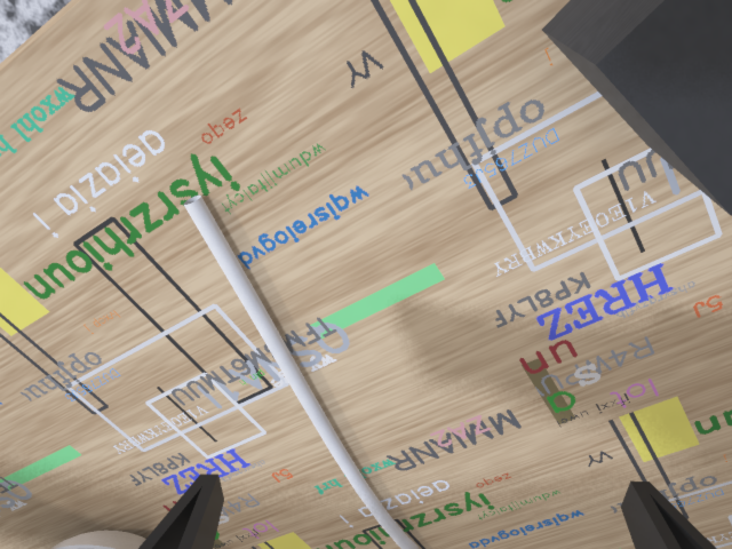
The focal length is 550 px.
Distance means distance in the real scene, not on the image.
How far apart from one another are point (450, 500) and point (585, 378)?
3.92 inches

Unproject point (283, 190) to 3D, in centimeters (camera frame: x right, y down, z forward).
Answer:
(-3.0, -3.0, 19.4)

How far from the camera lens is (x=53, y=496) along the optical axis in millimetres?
296

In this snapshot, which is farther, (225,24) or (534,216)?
(534,216)

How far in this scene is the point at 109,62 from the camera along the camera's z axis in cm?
17.4

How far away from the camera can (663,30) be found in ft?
0.371

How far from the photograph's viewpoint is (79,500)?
29.6cm

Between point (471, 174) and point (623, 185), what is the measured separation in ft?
0.171

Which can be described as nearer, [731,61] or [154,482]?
[731,61]

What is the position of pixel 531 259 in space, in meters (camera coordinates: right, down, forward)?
(0.062, -0.006, 0.203)

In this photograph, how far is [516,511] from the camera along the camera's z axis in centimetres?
28.2

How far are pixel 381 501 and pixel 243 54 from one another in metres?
0.223

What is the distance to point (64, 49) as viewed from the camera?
173 mm

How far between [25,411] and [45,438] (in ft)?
0.063

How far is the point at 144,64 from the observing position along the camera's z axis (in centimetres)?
17.4

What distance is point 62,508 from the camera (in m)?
0.301

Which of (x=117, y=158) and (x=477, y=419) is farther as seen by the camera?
(x=477, y=419)
